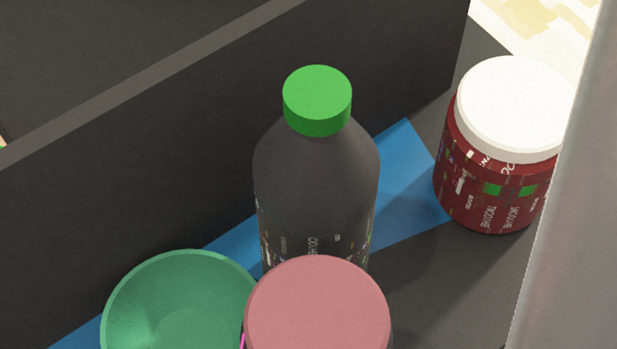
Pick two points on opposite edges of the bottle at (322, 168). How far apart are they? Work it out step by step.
Actual size ≈ 6.1 cm
Opposite edges: (252, 171), (380, 167)
Apparent size = √((380 - 252)² + (171 - 167)²) = 128 px
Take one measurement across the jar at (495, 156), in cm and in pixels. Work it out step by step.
Actual size ≈ 11.2 cm
Opposite edges: (475, 229), (523, 57)
Apparent size = √((523 - 475)² + (229 - 57)²) = 179 px
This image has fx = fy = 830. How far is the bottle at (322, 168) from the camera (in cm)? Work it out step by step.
Distance from the camera = focal length · actual size / apparent size = 830 · 6.1 / 128 = 39.6 cm
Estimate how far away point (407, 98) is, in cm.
56.3
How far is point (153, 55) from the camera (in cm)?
60.9
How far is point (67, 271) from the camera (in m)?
0.447
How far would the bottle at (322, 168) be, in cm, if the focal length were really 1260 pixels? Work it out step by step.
Distance from the camera = focal length · actual size / apparent size = 1260 · 6.1 / 128 = 60.0 cm
